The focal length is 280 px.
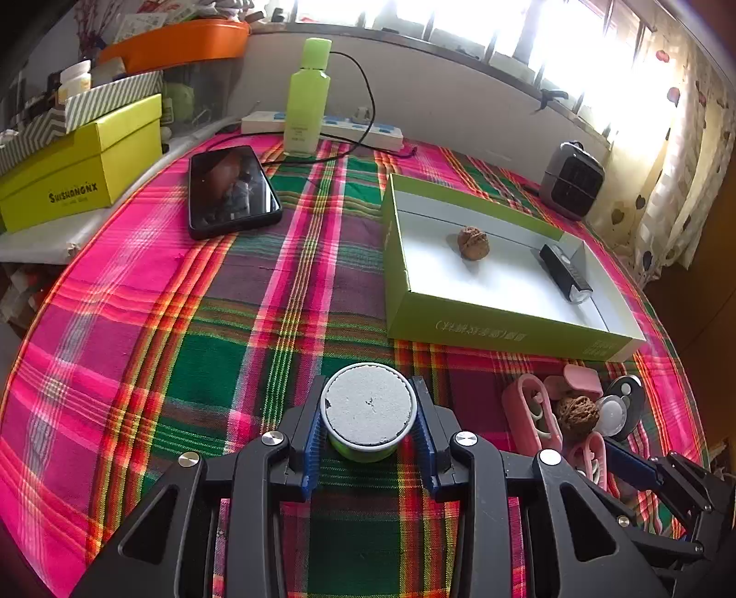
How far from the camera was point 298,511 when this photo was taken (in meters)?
0.090

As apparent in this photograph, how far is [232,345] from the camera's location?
131mm

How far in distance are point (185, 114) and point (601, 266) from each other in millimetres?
632

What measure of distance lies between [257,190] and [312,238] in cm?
7.5

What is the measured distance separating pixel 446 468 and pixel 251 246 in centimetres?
17.5

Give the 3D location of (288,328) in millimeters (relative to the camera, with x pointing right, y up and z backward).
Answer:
(-42, -8, -145)

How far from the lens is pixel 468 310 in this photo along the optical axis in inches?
5.18

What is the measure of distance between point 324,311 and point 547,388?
14.5cm

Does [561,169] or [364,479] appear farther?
[561,169]

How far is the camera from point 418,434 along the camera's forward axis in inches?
3.48

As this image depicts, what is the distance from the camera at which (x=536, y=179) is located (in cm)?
58.1

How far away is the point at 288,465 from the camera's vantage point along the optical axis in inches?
2.84

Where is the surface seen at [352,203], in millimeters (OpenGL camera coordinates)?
(-14, 96, -235)

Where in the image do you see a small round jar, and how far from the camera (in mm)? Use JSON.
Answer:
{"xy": [366, 406], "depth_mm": 94}

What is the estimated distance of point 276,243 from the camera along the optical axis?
18.6cm

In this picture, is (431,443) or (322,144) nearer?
(431,443)

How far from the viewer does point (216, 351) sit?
127 millimetres

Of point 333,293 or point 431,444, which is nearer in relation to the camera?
point 431,444
